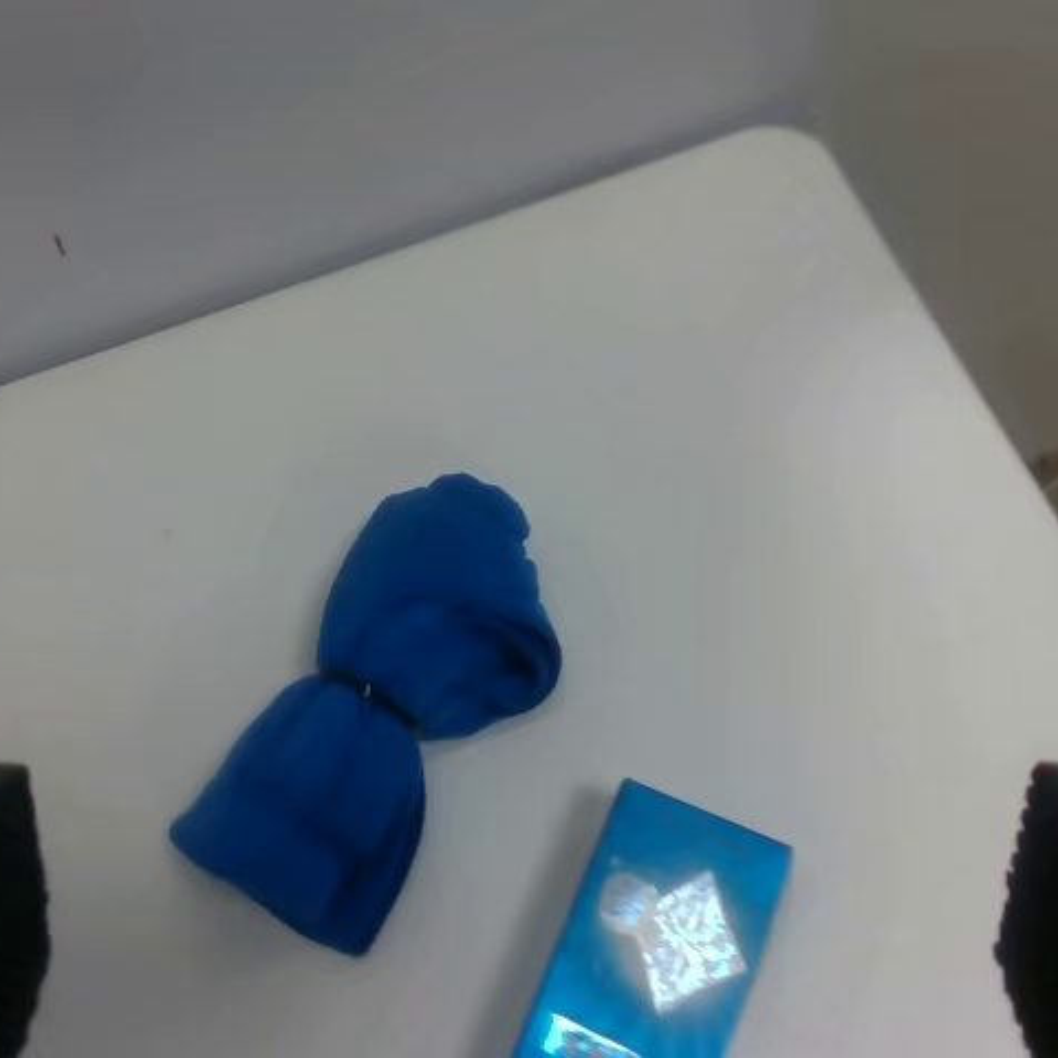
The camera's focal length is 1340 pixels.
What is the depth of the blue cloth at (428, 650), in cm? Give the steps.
Physical span ≈ 16.3 cm
Edge pixels: (263, 902), (522, 510)
Apparent span = √((522 − 263)² + (902 − 510)²) = 470 px
Distance from the camera = focal length × physical span ÷ apparent span = 1340 × 16.3 ÷ 470 = 46.5 cm
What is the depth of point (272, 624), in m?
0.522
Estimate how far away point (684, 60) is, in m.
0.581
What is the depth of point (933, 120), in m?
0.663
